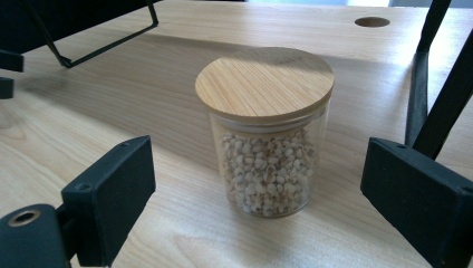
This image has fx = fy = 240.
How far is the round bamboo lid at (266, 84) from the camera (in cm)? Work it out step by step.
Physical span: about 6.4 cm
Edge pixels: (195, 84), (331, 84)
Span in pixels = 331 - 195 = 136 px
Depth = focal length * physical span / span in pixels = 240 * 6.4 / 136 = 11.3 cm
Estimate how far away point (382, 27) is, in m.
0.360
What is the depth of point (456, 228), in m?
0.061
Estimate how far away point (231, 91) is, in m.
0.112
